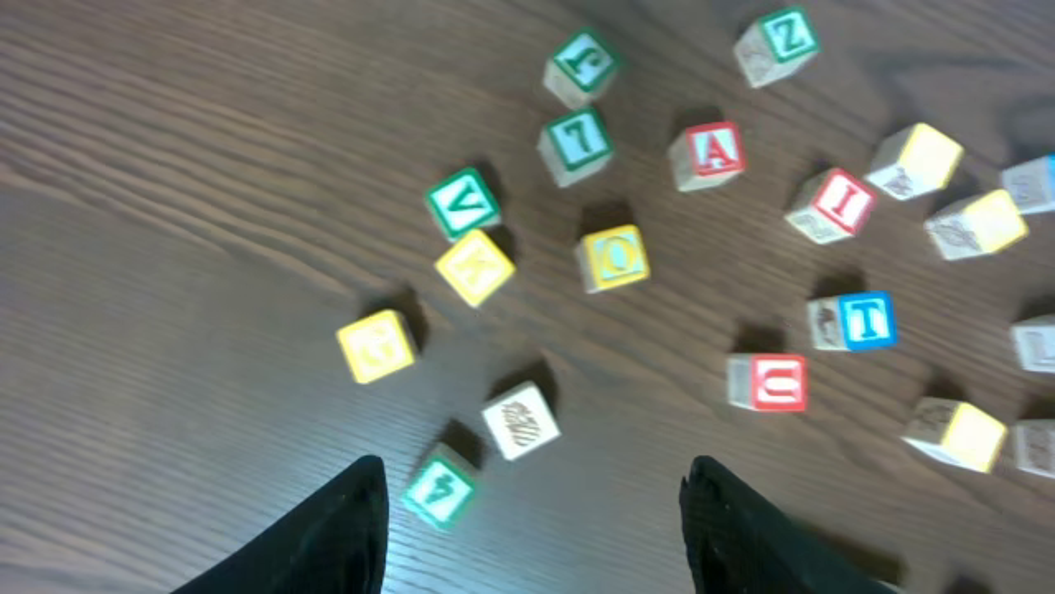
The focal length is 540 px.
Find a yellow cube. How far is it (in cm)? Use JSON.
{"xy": [915, 157], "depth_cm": 30.7}
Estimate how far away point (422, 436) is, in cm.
30.2
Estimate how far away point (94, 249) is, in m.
0.294
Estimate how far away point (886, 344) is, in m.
0.297
